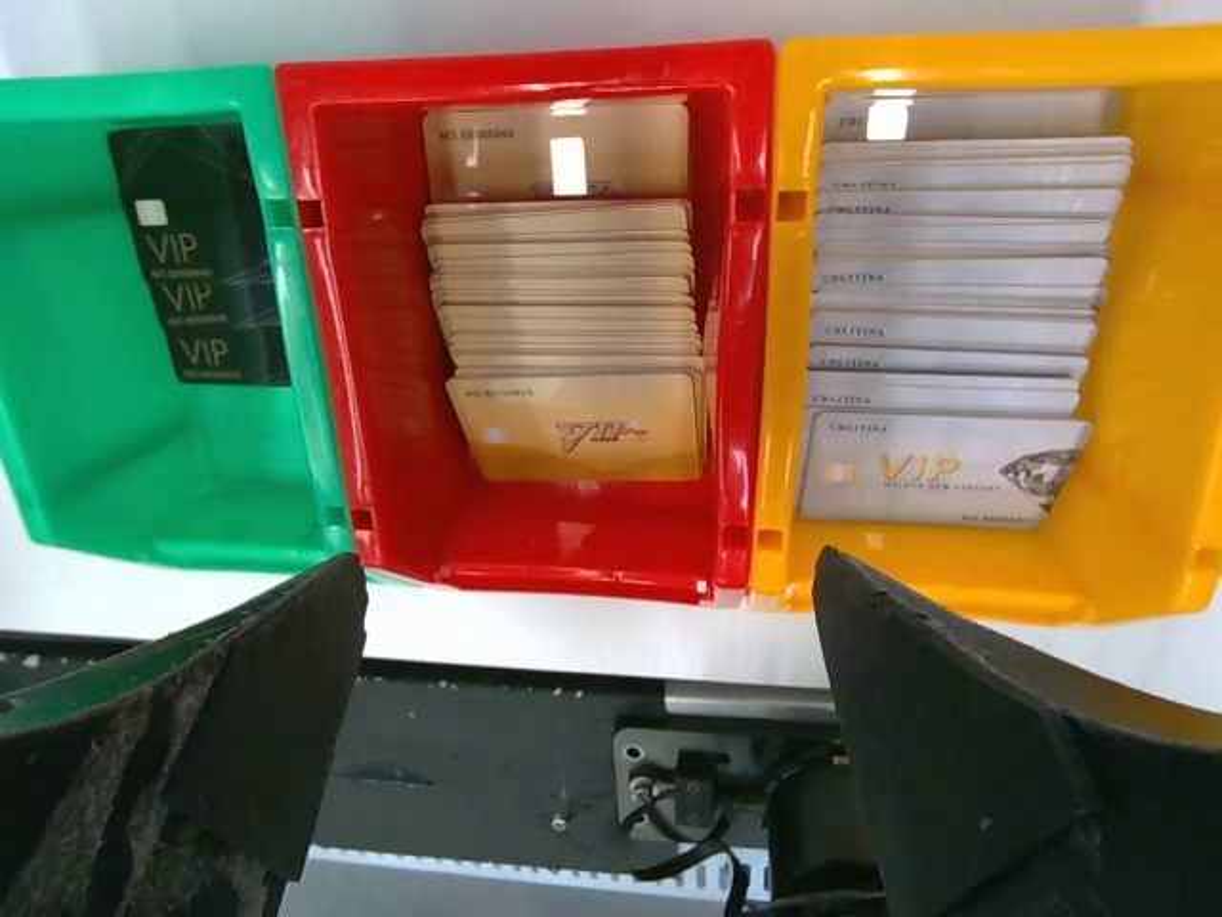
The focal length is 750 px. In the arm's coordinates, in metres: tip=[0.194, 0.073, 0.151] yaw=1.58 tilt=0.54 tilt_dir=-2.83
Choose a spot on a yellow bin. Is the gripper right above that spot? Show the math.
Yellow bin: at (1127, 545)
Spot straight below the gripper: (655, 405)
Gap right in the picture ≈ 0.146 m
Gap up in the picture ≈ -0.026 m
Picture right, in the arm's axes = (cos(yaw), sin(yaw)) = (cos(1.58), sin(1.58)) = (-0.009, 1.000)
Picture up, in the arm's axes = (-sin(yaw), cos(yaw)) = (-1.000, -0.009)
Move = gap right * picture right + gap up * picture up = 0.146 * (-0.009, 1.000) + (-0.026) * (-1.000, -0.009) = (0.025, 0.146) m
Target = tip + move = (0.194, 0.073) + (0.025, 0.146) = (0.219, 0.219) m
Distance to move = sqrt(0.025^2 + 0.146^2) = 0.148 m
Lined up (within 0.02 m)? 0.148 >= 0.02, so no
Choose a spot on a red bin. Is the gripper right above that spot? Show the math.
Red bin: at (434, 524)
Spot straight below the gripper: (655, 405)
Gap right in the picture ≈ -0.076 m
Gap up in the picture ≈ -0.044 m
Picture right, in the arm's axes = (cos(yaw), sin(yaw)) = (cos(1.58), sin(1.58)) = (-0.009, 1.000)
Picture up, in the arm's axes = (-sin(yaw), cos(yaw)) = (-1.000, -0.009)
Move = gap right * picture right + gap up * picture up = -0.076 * (-0.009, 1.000) + (-0.044) * (-1.000, -0.009) = (0.045, -0.076) m
Target = tip + move = (0.194, 0.073) + (0.045, -0.076) = (0.239, -0.003) m
Distance to move = sqrt(0.045^2 + (-0.076)^2) = 0.088 m
Lined up (within 0.02 m)? 0.088 >= 0.02, so no
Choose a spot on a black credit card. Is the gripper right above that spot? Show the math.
Black credit card: at (184, 176)
Spot straight below the gripper: (655, 405)
Gap right in the picture ≈ -0.171 m
Gap up in the picture ≈ 0.073 m
Picture right, in the arm's axes = (cos(yaw), sin(yaw)) = (cos(1.58), sin(1.58)) = (-0.009, 1.000)
Picture up, in the arm's axes = (-sin(yaw), cos(yaw)) = (-1.000, -0.009)
Move = gap right * picture right + gap up * picture up = -0.171 * (-0.009, 1.000) + 0.073 * (-1.000, -0.009) = (-0.071, -0.172) m
Target = tip + move = (0.194, 0.073) + (-0.071, -0.172) = (0.123, -0.099) m
Distance to move = sqrt((-0.071)^2 + (-0.172)^2) = 0.186 m
Lined up (within 0.02 m)? 0.186 >= 0.02, so no
